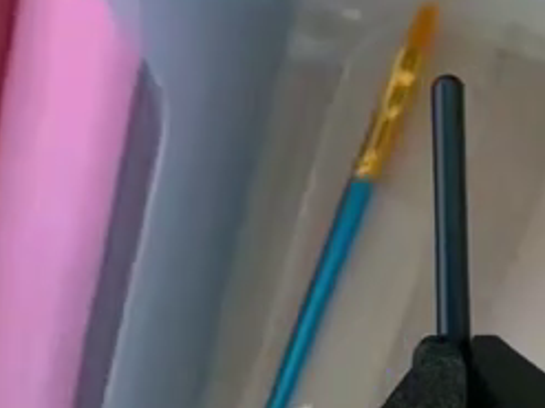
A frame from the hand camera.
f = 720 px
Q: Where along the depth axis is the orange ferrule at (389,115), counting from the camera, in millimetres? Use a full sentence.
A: The camera is separated from the orange ferrule at (389,115) by 175 millimetres.
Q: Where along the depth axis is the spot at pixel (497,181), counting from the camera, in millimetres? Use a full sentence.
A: The camera is separated from the spot at pixel (497,181) by 166 millimetres.
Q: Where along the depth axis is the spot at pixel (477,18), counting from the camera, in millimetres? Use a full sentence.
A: The camera is separated from the spot at pixel (477,18) by 164 millimetres.
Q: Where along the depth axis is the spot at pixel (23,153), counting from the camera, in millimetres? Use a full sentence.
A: The camera is separated from the spot at pixel (23,153) by 165 millimetres.
